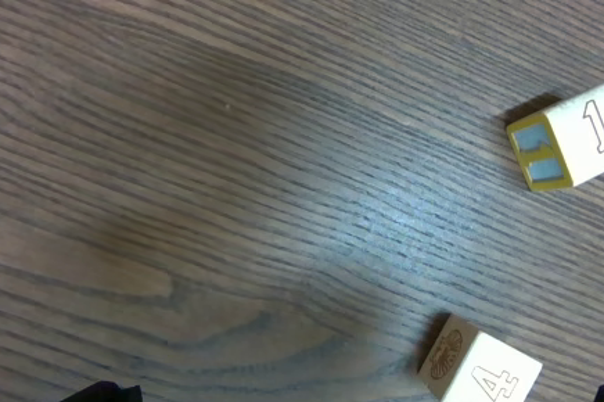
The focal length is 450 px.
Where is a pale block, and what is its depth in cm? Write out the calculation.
Location: (478, 374)
Edges: (430, 349), (524, 401)
Size in the image = √((524 − 430)² + (401 − 349)²) = 107 px
Actual size ≈ 3.9 cm
Depth = focal length × actual size ÷ size in the image = 450 × 3.9 ÷ 107 = 16.4 cm
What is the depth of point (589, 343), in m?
0.202
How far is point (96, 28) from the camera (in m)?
0.165
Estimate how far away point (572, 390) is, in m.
0.202
